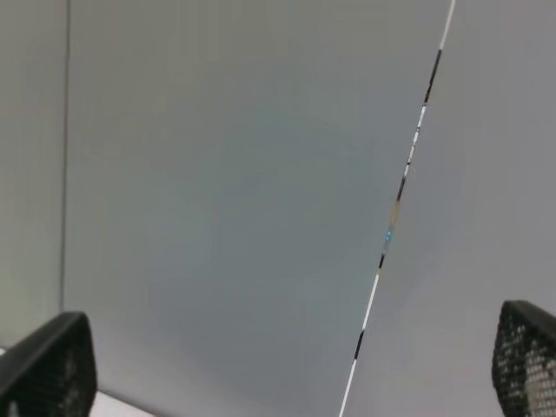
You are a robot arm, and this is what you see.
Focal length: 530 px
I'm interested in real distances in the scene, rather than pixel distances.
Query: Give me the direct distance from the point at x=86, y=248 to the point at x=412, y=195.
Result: 0.408 m
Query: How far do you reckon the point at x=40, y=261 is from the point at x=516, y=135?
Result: 0.589 m
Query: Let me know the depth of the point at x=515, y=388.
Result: 0.106 m
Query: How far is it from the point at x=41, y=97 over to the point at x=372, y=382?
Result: 0.498 m
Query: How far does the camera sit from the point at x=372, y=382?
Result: 0.595 m
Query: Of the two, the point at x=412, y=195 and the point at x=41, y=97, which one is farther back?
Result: the point at x=41, y=97
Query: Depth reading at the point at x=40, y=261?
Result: 0.703 m
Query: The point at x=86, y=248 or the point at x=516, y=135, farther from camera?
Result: the point at x=86, y=248
